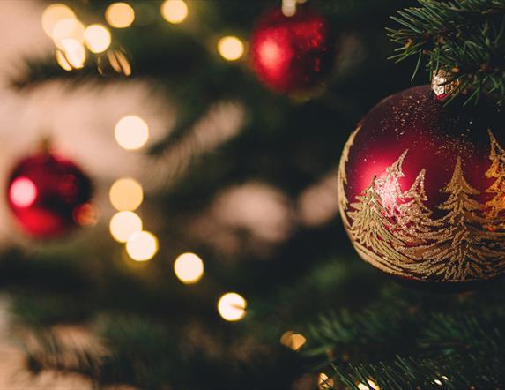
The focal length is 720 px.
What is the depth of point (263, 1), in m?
0.462
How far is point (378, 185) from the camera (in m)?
0.322
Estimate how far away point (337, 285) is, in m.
0.474
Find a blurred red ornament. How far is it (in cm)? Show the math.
Location: (48, 195)
Edge pixels: (17, 165), (81, 224)
Span in the image = √((81 − 17)² + (224 − 165)²) = 87 px
Physical span ≈ 6.0 cm
Distance = focal length × physical span ÷ span in the image = 720 × 6.0 ÷ 87 = 49.7 cm
